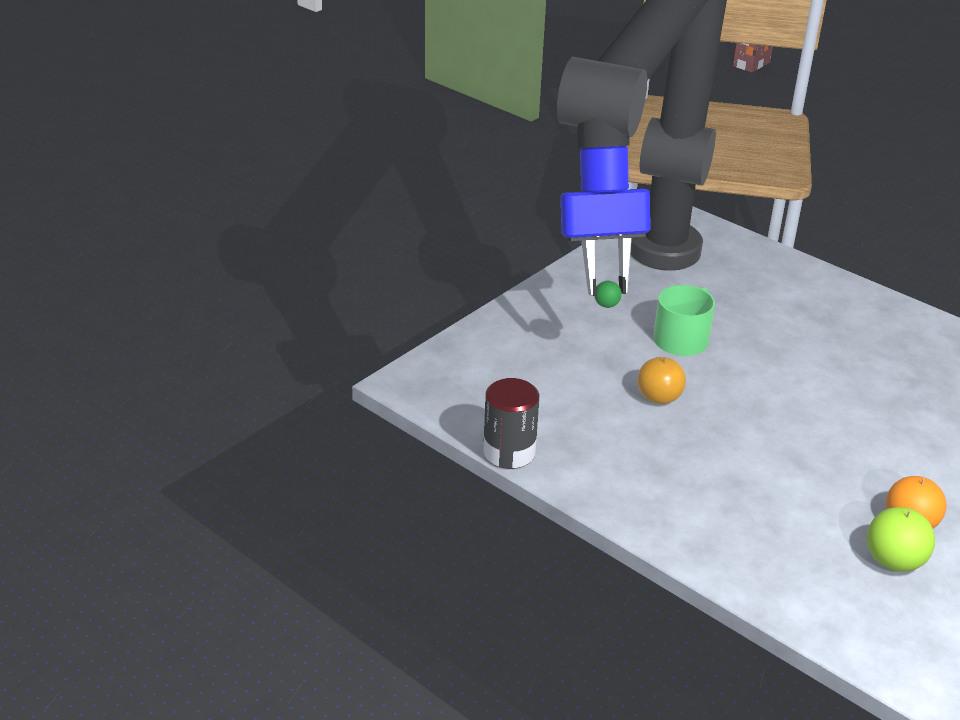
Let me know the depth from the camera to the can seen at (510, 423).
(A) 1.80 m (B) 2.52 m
(A) 1.80 m
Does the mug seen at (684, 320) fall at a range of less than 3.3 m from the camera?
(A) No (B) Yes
(B) Yes
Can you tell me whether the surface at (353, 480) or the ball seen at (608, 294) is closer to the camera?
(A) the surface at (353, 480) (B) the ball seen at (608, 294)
(B) the ball seen at (608, 294)
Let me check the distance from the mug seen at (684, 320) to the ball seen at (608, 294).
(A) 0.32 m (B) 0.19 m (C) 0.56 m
(B) 0.19 m
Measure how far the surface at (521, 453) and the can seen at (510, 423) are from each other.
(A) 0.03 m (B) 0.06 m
(B) 0.06 m
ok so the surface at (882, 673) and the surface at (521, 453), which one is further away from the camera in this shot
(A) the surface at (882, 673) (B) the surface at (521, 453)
(B) the surface at (521, 453)
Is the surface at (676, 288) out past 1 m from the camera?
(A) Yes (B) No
(A) Yes
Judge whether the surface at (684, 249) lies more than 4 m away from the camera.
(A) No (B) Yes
(A) No
